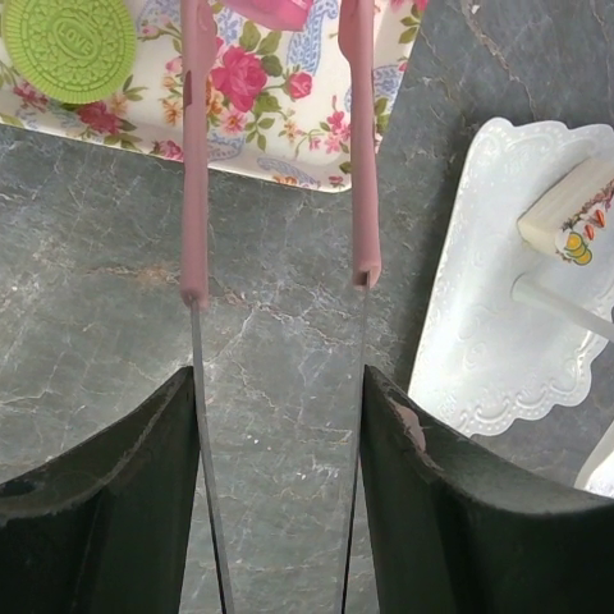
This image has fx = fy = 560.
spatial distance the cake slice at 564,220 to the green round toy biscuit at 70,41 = 0.312 metres
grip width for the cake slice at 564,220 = 0.042 metres
